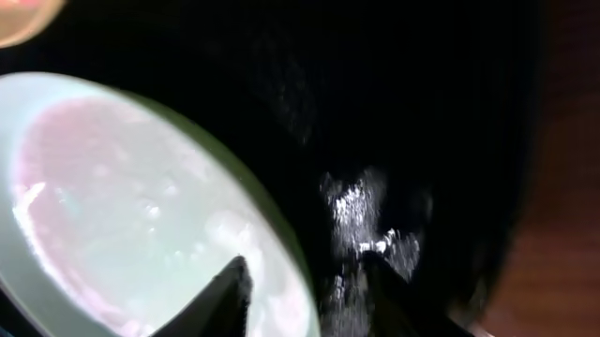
From where the picture was taken, the tray at (422, 112) is about 9 cm away.
From where the picture was taken, the surface at (157, 220) is about 13 cm away.
From where the picture was taken, the surface at (198, 42) is about 10 cm away.
